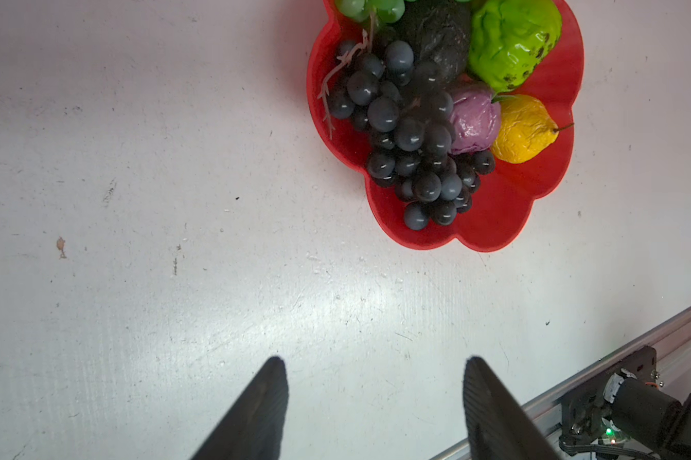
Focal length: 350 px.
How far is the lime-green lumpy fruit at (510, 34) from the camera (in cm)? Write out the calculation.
Physical span ≈ 5.8 cm
Edges: (479, 8), (540, 60)
Apparent span = √((540 − 479)² + (60 − 8)²) = 80 px
Distance from the camera = focal length × physical span / apparent span = 350 × 5.8 / 80 = 25.4 cm
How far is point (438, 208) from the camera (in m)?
0.23
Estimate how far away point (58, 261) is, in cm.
18.8
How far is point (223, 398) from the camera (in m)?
0.23
